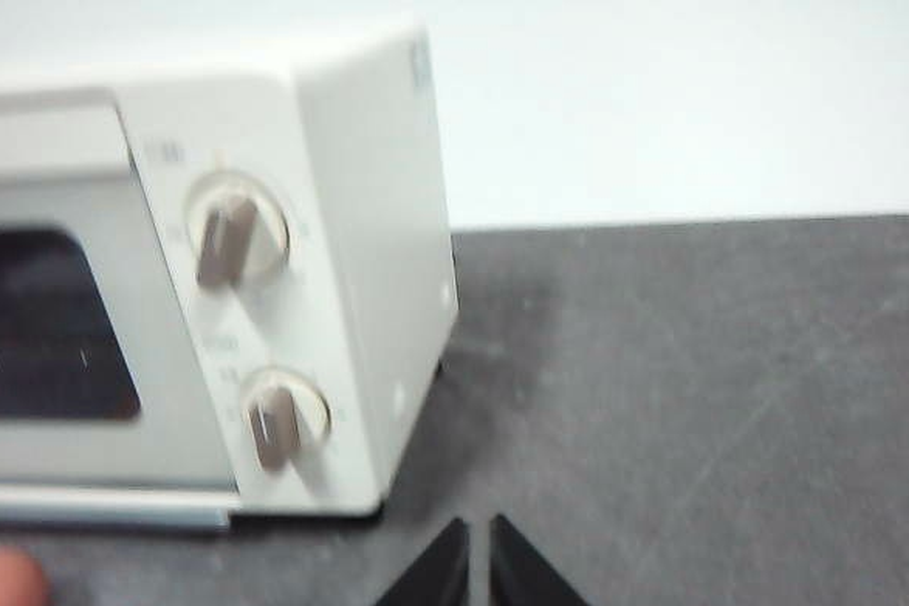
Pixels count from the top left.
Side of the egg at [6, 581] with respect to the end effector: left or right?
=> Left
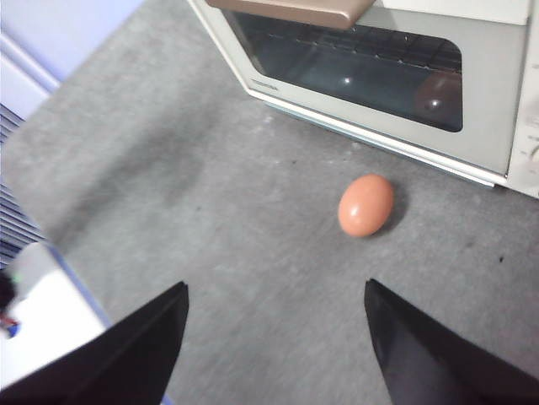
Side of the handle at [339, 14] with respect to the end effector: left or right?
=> Right
